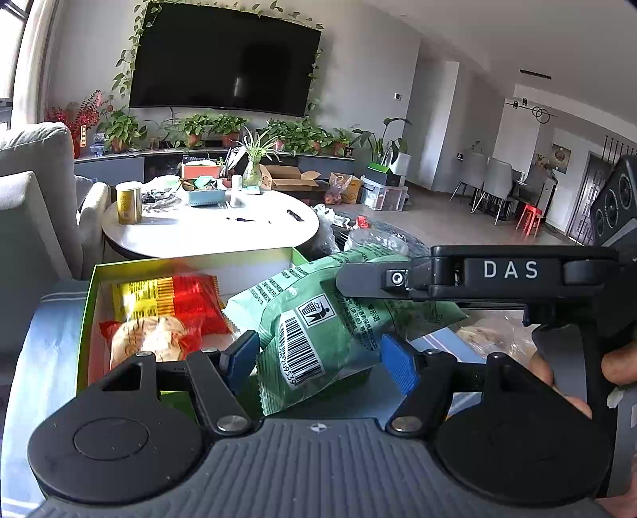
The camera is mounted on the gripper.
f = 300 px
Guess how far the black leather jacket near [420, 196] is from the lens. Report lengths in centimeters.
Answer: This photo doesn't show any black leather jacket.
Kindly provide the distance between the green bag near [319, 331] and the point at [452, 44]. Report lengths in centimeters.
Answer: Estimated: 448 centimetres.
